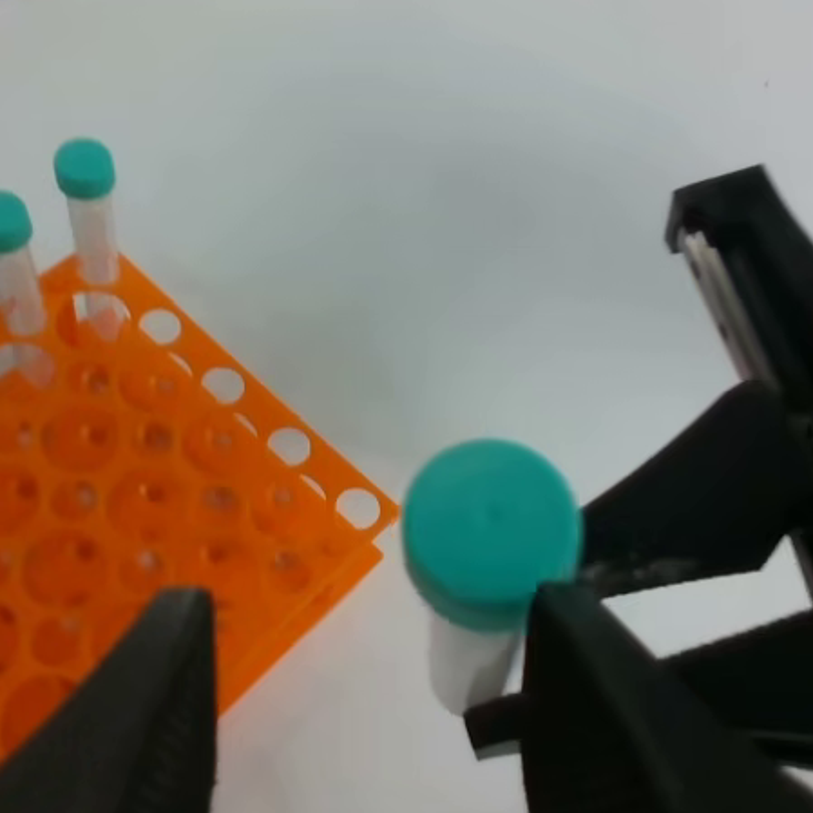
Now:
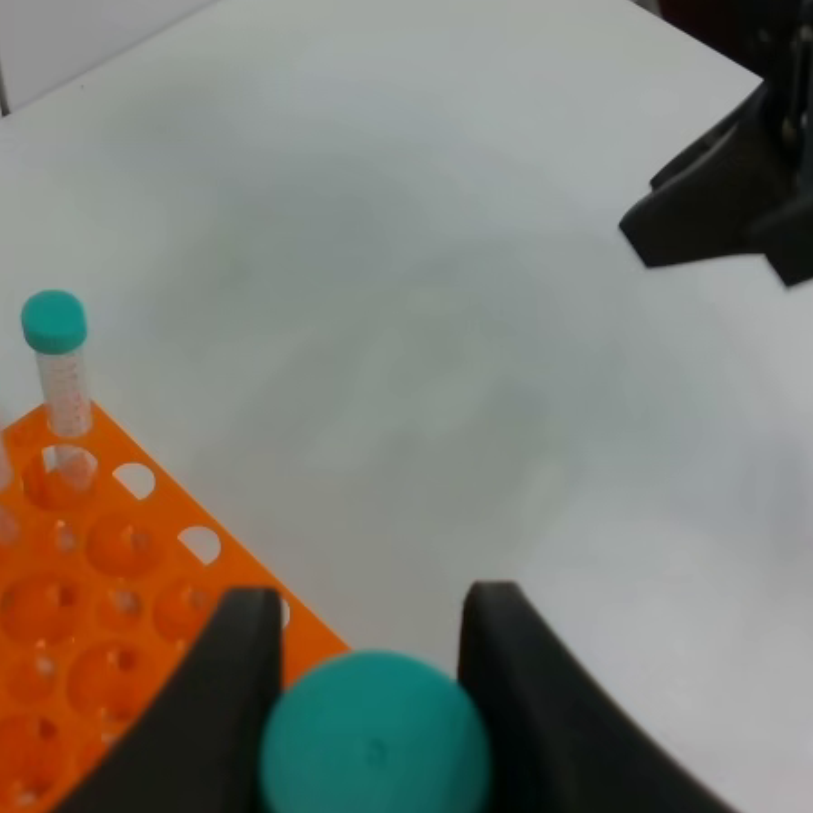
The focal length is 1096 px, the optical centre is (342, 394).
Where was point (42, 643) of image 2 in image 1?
[82, 471]
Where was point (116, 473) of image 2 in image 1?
[143, 320]
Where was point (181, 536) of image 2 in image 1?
[205, 380]
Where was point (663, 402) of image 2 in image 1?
[665, 265]
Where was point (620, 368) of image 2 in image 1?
[624, 232]
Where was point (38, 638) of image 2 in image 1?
[78, 466]
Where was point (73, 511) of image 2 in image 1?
[104, 355]
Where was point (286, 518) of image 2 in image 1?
[303, 370]
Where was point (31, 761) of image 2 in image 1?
[73, 575]
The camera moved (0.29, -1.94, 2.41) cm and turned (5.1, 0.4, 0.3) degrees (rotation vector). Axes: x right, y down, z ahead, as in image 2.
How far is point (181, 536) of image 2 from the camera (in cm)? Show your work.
Match in image 1: (205, 380)
Lens distortion: small
Corrected for the turn = (205, 380) rotated by (-5.1, -0.4, -0.3) degrees = (197, 478)
Shift in y = 478 − 536 = -58 px
Pixels from centre = 478 − 394 = 84 px
Depth = (focal length × move down − pixels from centre × move ahead) / shift = (1096 × (-1.94) − 84 × 2.41) / (-58) = (-2126.24 − 202.44) / (-58) = -2328.68 / (-58) = 40.1 cm
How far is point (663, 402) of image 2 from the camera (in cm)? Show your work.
Match in image 1: (665, 265)
Lens distortion: small
Corrected for the turn = (665, 265) rotated by (-5.1, -0.4, -0.3) degrees = (654, 362)
Shift in y = 362 − 402 = -40 px
Pixels from centre = 362 − 394 = -32 px
Depth = (focal length × move down − pixels from centre × move ahead) / shift = (1096 × (-1.94) − (-32) × 2.41) / (-40) = (-2126.24 − (-77.12)) / (-40) = -2049.12 / (-40) = 51.2 cm
